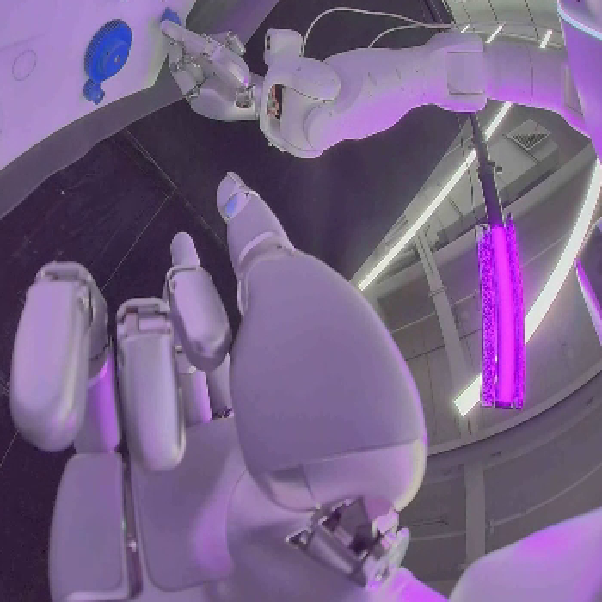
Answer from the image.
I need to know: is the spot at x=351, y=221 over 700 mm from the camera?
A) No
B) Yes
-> B
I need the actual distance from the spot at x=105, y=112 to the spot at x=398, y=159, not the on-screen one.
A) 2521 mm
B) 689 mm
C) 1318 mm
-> C
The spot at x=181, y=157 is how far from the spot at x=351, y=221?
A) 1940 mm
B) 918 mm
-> B
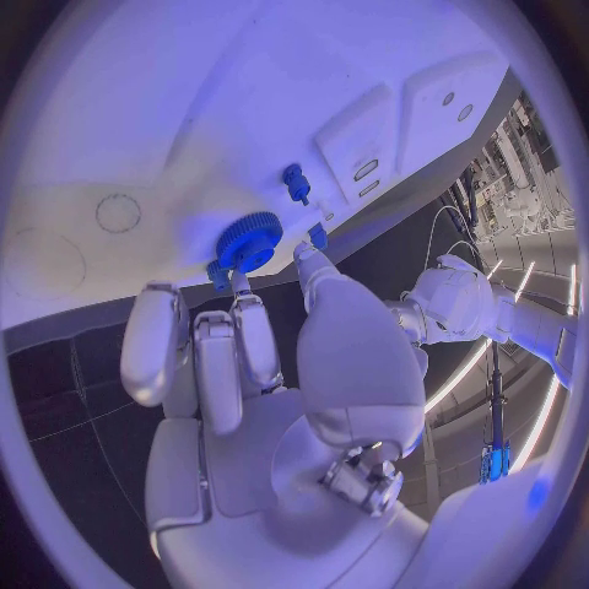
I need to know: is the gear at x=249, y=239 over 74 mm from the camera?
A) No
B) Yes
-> B
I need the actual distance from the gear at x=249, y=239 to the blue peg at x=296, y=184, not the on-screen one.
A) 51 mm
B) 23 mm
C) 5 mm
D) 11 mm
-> A
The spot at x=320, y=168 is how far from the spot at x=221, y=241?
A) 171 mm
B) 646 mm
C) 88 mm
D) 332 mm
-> C
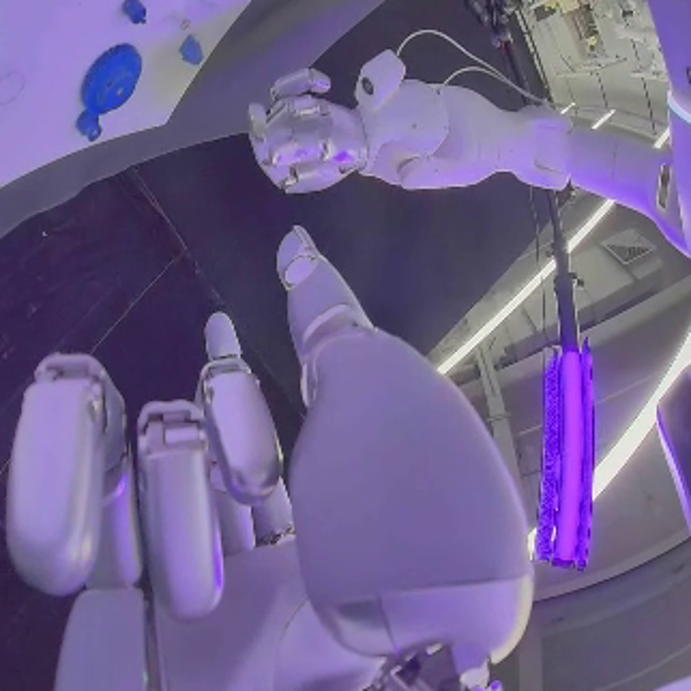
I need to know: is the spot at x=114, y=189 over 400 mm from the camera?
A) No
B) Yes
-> B
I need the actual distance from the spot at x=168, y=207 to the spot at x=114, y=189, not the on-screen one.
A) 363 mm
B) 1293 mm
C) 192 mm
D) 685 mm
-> C
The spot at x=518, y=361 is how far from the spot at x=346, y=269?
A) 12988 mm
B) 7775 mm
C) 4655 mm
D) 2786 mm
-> D
